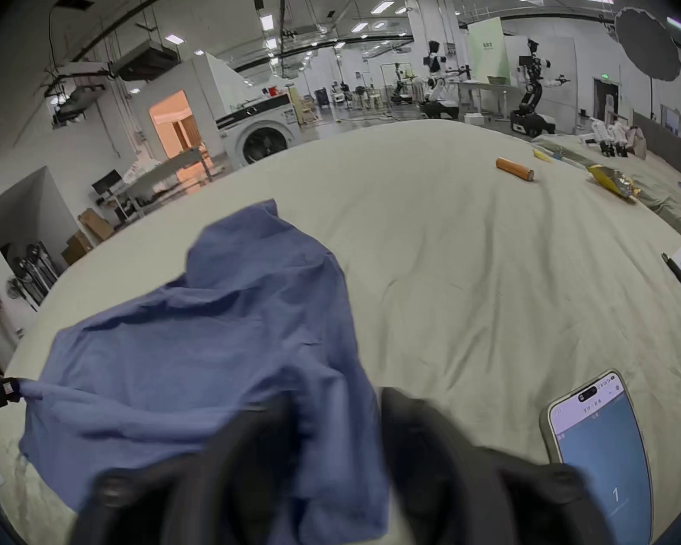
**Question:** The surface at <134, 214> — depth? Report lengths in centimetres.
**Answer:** 432.4 cm

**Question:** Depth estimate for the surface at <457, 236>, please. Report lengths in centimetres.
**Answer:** 23.9 cm

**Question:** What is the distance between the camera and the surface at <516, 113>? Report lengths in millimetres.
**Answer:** 2558 mm

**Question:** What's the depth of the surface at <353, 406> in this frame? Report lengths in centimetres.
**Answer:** 9.8 cm

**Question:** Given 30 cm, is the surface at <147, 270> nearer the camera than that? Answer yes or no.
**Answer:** No

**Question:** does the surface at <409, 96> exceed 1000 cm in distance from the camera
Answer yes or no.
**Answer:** No

